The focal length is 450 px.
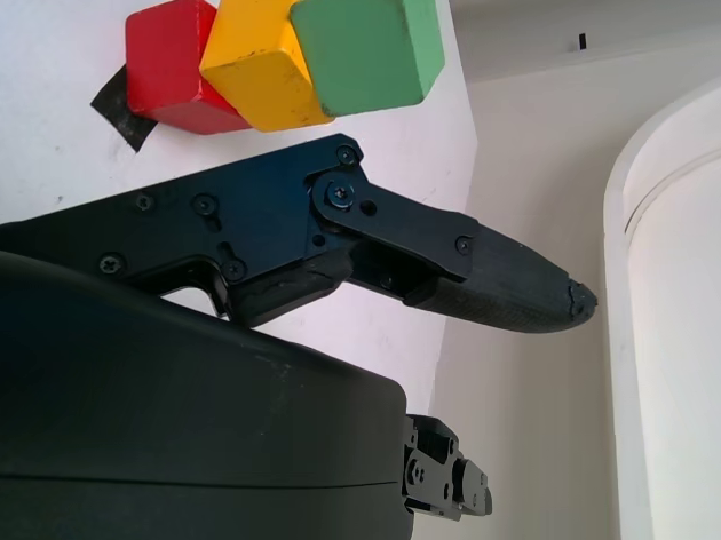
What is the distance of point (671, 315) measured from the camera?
33.82 inches

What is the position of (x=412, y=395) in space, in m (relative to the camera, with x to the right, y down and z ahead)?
(0.073, 0.176, 0.630)

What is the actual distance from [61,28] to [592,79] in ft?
4.625

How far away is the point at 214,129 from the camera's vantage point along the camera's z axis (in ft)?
0.847

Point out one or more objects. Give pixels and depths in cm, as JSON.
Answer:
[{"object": "red block", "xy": [173, 66], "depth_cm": 21.1}, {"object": "green block", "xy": [362, 49], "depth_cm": 18.3}, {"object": "yellow block", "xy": [261, 78], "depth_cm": 19.9}]

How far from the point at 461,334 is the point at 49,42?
3.022ft

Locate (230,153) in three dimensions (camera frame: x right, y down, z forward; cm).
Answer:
(-8.5, -7.6, 29.5)

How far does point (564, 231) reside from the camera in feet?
3.414

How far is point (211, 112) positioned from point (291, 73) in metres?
0.057

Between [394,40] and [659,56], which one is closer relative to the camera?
[394,40]

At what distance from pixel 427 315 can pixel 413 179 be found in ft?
0.688

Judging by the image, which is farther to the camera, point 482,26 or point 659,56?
point 482,26

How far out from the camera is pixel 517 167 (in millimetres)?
1190

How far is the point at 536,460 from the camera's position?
0.820 meters

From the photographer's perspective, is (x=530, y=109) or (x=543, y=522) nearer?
(x=543, y=522)

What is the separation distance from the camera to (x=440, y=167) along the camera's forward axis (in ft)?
2.355

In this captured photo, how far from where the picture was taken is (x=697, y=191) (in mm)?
995

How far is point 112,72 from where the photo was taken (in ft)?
0.717
